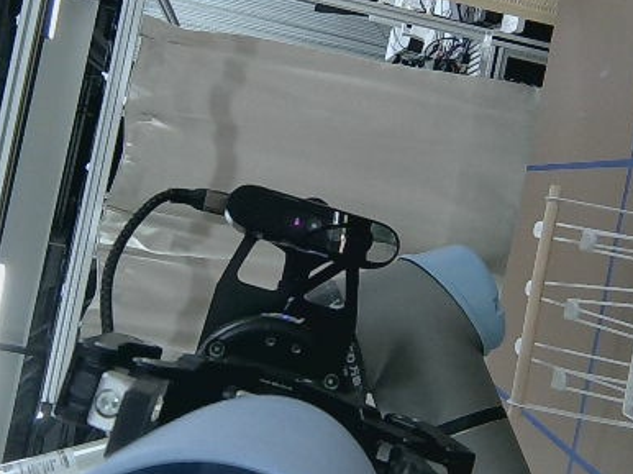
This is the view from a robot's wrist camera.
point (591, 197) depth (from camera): 110.5 centimeters.
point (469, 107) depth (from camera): 191.2 centimeters.
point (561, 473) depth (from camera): 105.2 centimeters.
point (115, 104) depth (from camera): 182.5 centimeters.
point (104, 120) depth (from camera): 182.3 centimeters.
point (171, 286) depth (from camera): 185.9 centimeters.
